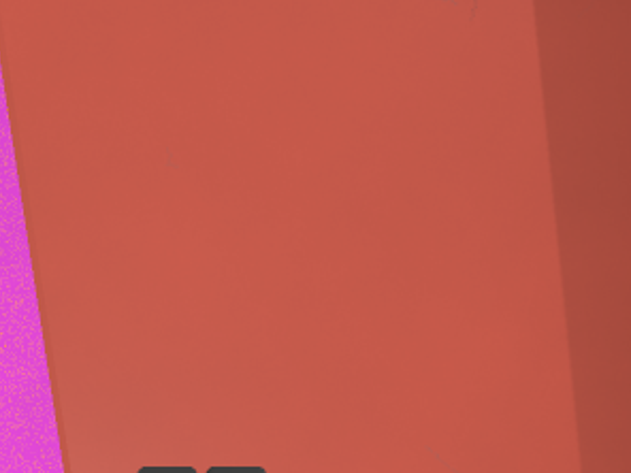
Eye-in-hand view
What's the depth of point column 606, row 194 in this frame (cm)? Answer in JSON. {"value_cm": 22.6}
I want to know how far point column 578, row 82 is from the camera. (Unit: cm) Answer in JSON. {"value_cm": 22.0}
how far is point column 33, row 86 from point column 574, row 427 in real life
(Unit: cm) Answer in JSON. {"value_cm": 13.6}
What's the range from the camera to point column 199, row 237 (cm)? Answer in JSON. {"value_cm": 21.8}
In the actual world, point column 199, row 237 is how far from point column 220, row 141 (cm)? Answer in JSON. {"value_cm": 2.1}
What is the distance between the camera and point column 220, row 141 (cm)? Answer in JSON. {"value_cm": 21.4}
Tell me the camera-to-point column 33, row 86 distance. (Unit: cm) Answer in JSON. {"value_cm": 20.7}
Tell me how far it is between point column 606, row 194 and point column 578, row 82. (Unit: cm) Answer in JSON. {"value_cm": 2.4}
